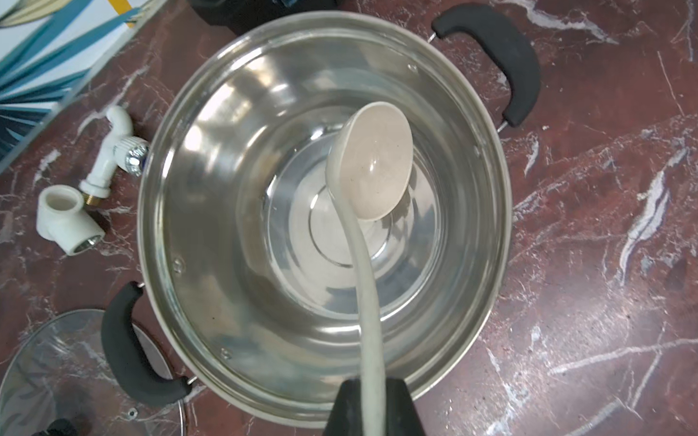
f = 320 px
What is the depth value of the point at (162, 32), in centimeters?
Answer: 40.2 centimeters.
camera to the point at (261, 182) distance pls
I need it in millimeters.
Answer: 321 millimeters.
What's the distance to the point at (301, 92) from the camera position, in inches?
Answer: 10.9 inches.
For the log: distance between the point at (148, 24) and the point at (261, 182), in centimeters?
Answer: 26.3 centimeters.
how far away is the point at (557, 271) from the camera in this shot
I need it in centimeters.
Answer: 28.6 centimeters.
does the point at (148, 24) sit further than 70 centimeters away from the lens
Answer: Nope.
